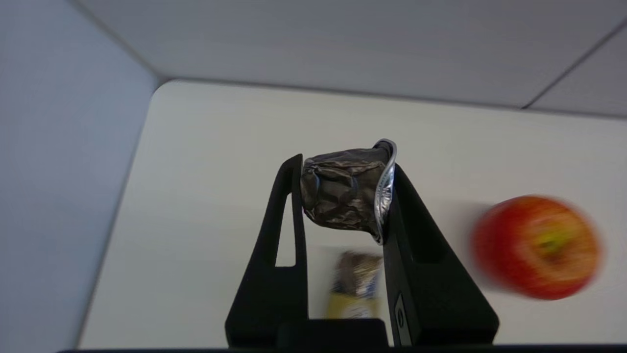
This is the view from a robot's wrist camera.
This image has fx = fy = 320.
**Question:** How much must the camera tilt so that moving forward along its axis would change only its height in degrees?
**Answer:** 17

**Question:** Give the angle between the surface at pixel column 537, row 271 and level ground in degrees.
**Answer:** 13

